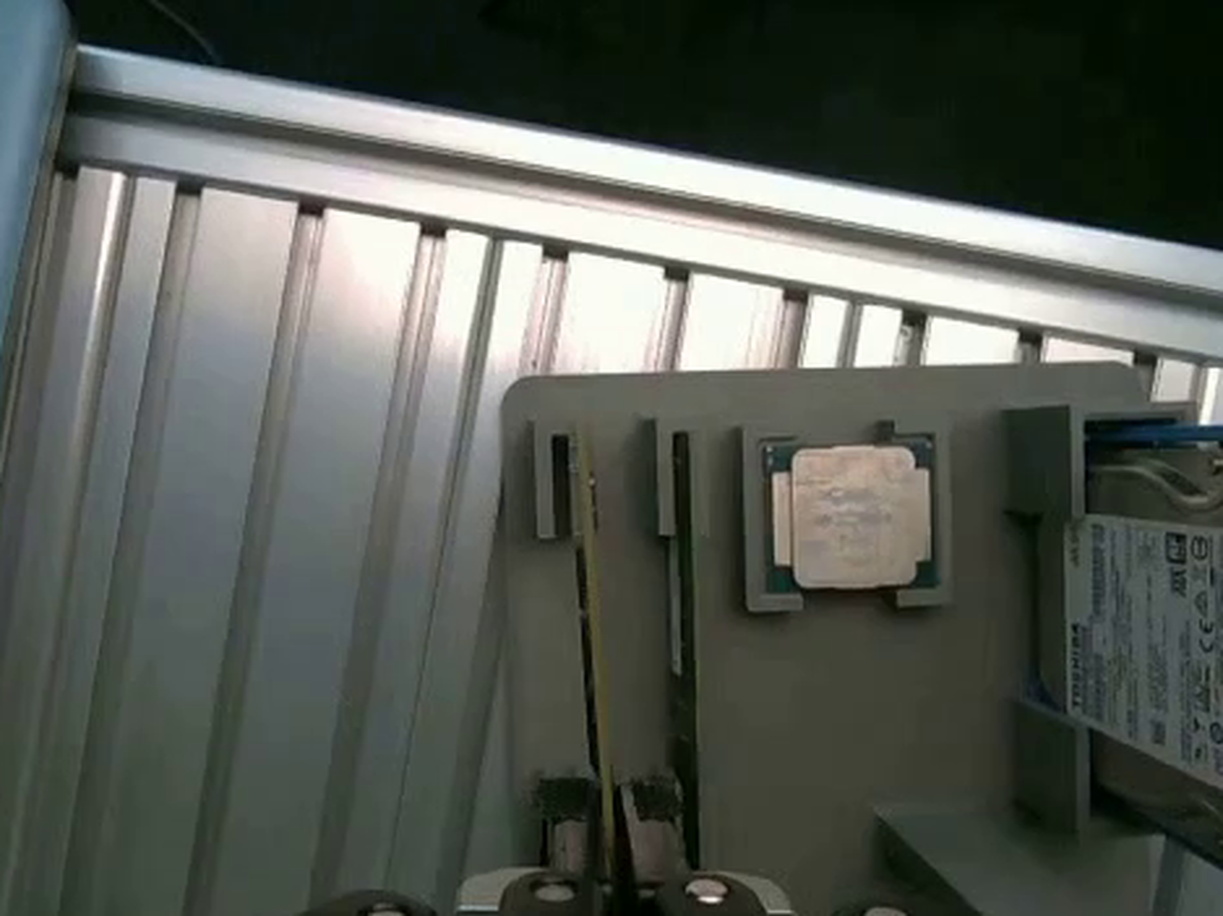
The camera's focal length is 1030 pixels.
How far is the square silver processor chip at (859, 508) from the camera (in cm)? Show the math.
Physical size ≈ 4.3 cm
Endpoints: (859, 447), (859, 588)
Size in the image = 588 - 447 = 141 px
Depth = focal length × physical size / size in the image = 1030 × 4.3 / 141 = 31.4 cm
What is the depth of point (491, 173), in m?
0.335
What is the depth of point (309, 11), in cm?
115.0
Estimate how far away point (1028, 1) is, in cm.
117.5
